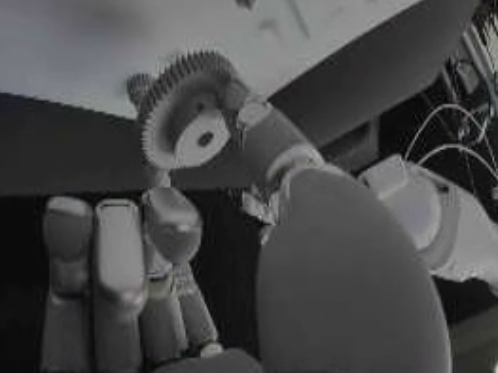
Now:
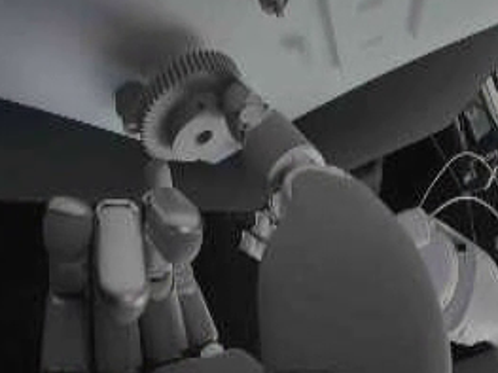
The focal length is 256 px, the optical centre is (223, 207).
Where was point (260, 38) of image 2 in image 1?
[239, 25]
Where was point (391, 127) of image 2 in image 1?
[374, 89]
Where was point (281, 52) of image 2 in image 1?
[258, 33]
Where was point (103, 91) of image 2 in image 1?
[116, 83]
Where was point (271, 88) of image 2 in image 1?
[254, 64]
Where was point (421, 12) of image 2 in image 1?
out of view
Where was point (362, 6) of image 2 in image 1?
out of view
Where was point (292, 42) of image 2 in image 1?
[266, 25]
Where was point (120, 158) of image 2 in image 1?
[129, 142]
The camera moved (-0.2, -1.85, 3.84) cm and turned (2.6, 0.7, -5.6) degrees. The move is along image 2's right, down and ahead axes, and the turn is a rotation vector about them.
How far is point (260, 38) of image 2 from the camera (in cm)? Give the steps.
Same point in image 1: (239, 25)
Lens distortion: too large to triangulate
Depth: about 14.4 cm
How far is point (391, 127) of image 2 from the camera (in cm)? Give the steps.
Same point in image 1: (374, 89)
Lens distortion: too large to triangulate
Depth: about 39.6 cm
